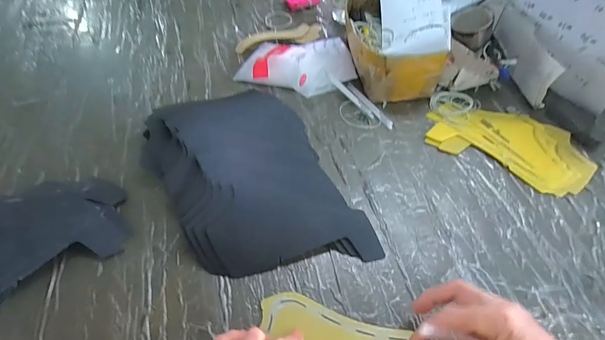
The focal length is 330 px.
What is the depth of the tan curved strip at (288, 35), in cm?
63.4
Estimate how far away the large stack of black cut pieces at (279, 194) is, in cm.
42.4
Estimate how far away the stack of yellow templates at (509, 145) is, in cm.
48.5
